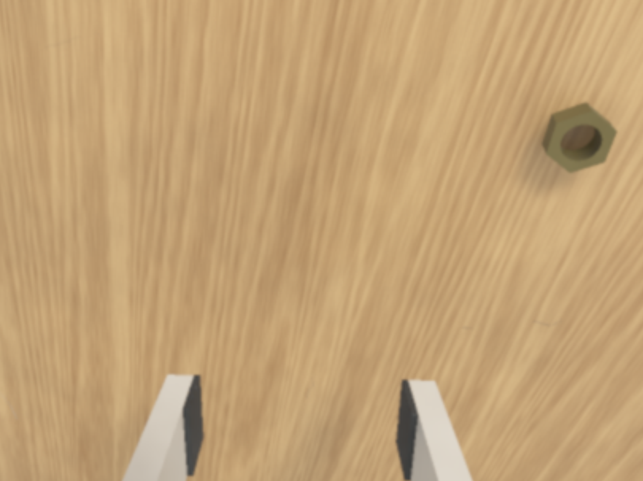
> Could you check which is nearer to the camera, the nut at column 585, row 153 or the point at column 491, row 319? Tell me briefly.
The nut at column 585, row 153, it seems.
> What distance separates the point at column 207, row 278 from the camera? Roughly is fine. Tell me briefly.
Close to 22 cm.
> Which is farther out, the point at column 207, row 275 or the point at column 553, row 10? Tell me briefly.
The point at column 207, row 275 lies farther out.
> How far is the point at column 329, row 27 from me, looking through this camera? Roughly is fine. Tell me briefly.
Close to 16 cm.
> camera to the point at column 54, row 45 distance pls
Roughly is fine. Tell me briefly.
Close to 18 cm.
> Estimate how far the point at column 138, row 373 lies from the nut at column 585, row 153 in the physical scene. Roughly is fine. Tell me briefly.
They're about 20 cm apart.
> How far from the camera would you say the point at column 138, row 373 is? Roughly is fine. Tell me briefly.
Depth: 25 cm.
